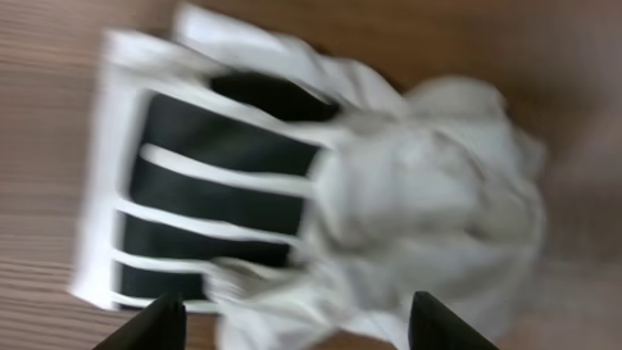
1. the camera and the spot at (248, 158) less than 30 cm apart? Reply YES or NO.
YES
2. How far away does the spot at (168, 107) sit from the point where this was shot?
17.1 cm
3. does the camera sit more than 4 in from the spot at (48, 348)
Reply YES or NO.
YES
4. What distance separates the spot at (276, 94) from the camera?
18.1 cm
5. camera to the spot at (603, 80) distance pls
23.4 cm
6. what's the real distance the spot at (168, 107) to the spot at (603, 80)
23.3 cm
